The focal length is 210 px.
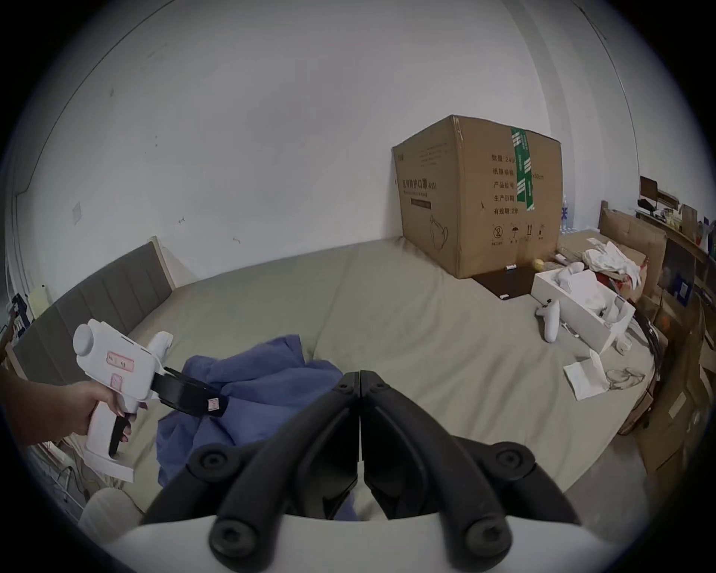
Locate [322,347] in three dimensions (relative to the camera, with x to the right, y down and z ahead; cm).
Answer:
(-7.5, 13.0, 43.8)

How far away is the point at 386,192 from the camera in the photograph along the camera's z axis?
1.05 m

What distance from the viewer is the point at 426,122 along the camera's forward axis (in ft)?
2.92

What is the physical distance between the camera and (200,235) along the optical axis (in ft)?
3.24

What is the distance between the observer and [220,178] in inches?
34.61

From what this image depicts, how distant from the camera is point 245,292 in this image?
76.3 centimetres

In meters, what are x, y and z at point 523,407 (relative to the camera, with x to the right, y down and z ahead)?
(0.259, 0.189, 0.227)

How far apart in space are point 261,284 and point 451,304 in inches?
27.69

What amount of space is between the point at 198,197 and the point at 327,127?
79.3 cm

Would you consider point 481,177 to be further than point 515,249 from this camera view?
No

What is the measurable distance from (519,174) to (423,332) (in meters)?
0.59

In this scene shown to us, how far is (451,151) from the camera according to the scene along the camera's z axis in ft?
1.57

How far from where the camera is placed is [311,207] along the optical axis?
1035 mm

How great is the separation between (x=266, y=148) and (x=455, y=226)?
3.154 feet

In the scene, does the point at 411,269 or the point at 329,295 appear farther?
the point at 411,269

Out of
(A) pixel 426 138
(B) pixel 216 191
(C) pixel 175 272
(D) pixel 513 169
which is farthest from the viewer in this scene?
(C) pixel 175 272

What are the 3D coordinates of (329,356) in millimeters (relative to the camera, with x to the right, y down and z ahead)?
(-58, 141, 413)

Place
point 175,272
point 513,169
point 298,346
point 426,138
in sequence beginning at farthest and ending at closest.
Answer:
point 175,272 → point 426,138 → point 513,169 → point 298,346

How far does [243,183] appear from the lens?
0.92m

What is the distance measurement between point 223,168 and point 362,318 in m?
1.07

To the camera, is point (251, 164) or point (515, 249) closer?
point (515, 249)

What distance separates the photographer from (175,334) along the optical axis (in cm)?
54.9

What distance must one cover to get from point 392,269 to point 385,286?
0.13 m
